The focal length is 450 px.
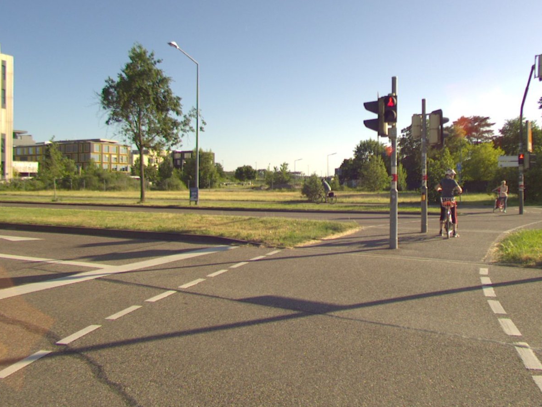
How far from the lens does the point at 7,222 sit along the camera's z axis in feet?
51.5

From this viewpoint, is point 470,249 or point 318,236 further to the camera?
point 318,236

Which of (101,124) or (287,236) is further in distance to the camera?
(101,124)

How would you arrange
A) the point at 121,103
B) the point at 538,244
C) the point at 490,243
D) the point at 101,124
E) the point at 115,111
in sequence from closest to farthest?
the point at 538,244 → the point at 490,243 → the point at 121,103 → the point at 115,111 → the point at 101,124

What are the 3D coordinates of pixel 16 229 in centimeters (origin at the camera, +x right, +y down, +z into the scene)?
(-773, 72, 1464)

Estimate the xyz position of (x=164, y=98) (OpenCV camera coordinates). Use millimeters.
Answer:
(-7564, -7350, 32914)

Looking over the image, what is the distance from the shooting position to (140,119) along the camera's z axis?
33.4m

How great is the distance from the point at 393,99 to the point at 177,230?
20.8ft

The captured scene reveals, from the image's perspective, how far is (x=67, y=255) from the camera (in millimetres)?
9701

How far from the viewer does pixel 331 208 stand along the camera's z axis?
27.2 meters

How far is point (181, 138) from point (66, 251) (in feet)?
74.6

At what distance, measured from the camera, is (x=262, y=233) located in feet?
38.9

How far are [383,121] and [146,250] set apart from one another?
562 centimetres

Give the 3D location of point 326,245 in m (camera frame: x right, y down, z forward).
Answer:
(1.25, 0.90, 10.15)

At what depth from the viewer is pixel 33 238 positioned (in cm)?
1298

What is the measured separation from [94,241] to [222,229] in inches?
132

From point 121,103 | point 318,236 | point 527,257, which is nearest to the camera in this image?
point 527,257

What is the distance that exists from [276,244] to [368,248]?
1.98 metres

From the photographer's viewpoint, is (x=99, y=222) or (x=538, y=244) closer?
(x=538, y=244)

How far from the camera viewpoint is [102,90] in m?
31.2

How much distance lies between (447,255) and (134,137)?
94.5 ft

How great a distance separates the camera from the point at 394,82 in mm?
9040

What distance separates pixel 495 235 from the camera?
36.6ft
